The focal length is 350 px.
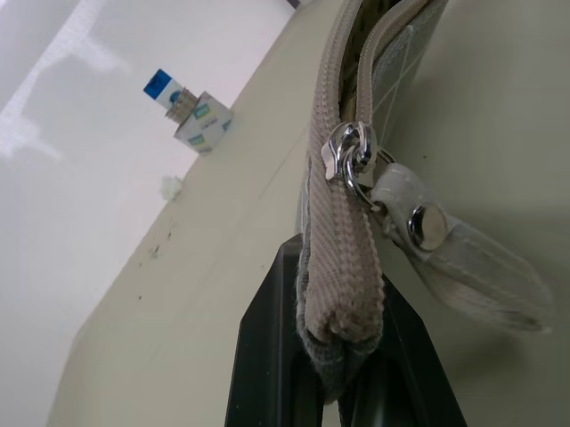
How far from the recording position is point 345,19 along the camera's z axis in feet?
0.298

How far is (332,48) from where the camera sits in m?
0.086

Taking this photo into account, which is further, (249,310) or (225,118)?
(225,118)

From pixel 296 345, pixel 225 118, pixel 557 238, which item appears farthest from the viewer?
pixel 225 118

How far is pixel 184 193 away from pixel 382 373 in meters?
0.532

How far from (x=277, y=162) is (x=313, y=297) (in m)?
0.268

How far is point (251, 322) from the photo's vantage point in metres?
0.065

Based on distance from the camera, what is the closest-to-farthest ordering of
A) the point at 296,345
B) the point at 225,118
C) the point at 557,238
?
1. the point at 296,345
2. the point at 557,238
3. the point at 225,118

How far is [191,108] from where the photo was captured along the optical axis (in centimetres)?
53.5

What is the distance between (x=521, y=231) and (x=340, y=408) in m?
0.079

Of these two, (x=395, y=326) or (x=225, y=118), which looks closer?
(x=395, y=326)

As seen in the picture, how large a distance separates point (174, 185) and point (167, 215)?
53 mm

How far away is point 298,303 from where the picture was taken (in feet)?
0.210

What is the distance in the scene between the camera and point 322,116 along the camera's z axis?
7.7 cm

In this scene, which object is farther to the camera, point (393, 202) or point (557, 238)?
point (557, 238)

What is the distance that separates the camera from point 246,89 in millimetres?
610

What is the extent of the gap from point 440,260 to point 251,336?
0.127ft

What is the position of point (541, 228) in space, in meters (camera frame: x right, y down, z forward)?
(0.074, 0.004, 0.099)

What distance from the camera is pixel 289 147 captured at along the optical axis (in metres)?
0.318

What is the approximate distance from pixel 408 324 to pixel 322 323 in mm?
18

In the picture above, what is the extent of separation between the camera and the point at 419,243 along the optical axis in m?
0.065

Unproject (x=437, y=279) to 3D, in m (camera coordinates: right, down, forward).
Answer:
(0.031, 0.013, 0.072)

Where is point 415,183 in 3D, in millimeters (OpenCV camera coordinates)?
(25, -6, 67)
